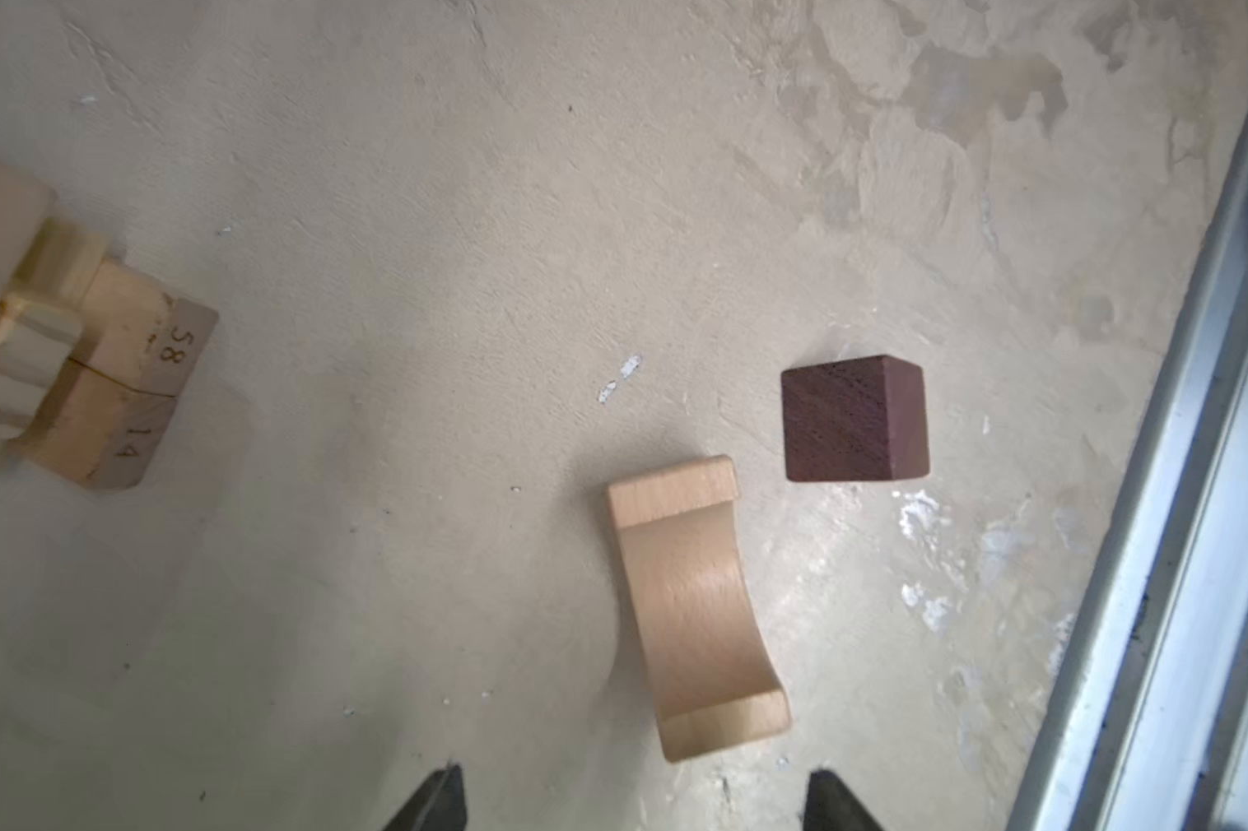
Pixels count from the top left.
[request] If the robot kept only the right half of the image, would the dark brown cube at <856, 420> still be visible?
a: no
b: yes
[reply] b
[request] Which border of the image, right or left, is nearer to the dark brown cube at <856, 420>?
a: left
b: right
[reply] b
